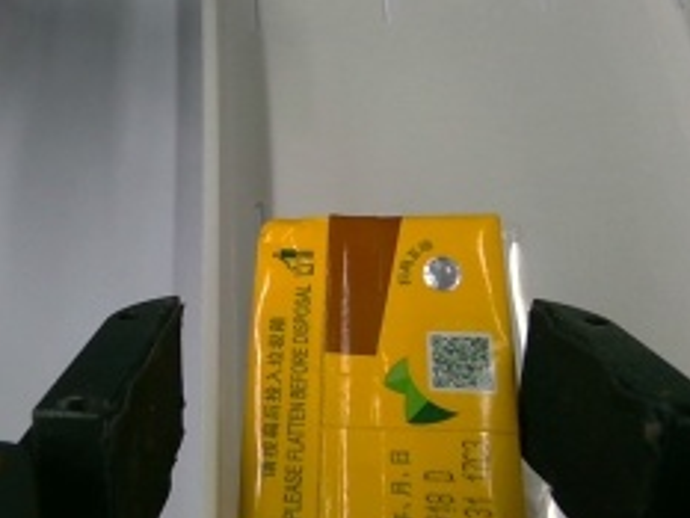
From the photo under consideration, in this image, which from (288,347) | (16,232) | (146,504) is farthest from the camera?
(16,232)

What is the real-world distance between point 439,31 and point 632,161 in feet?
0.30

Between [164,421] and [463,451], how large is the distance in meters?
0.04

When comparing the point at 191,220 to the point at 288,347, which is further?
the point at 191,220

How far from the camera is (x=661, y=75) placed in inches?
10.55

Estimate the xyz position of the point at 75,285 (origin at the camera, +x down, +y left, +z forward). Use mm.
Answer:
(9, 95, 218)

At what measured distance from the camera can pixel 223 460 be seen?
0.16 metres

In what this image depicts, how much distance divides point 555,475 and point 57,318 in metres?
0.18

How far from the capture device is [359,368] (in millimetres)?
95

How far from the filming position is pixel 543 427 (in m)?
0.09

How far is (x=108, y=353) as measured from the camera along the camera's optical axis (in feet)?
0.26

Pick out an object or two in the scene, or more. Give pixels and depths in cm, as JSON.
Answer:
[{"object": "carton", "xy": [389, 415], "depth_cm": 9.2}]

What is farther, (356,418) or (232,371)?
(232,371)

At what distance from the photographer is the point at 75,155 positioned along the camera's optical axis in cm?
24.3

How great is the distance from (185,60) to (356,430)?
216 mm

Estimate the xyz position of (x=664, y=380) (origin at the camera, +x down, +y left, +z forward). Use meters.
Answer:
(0.014, -0.036, 0.076)

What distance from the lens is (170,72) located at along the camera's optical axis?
0.26m

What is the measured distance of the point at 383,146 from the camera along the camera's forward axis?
24.8 centimetres
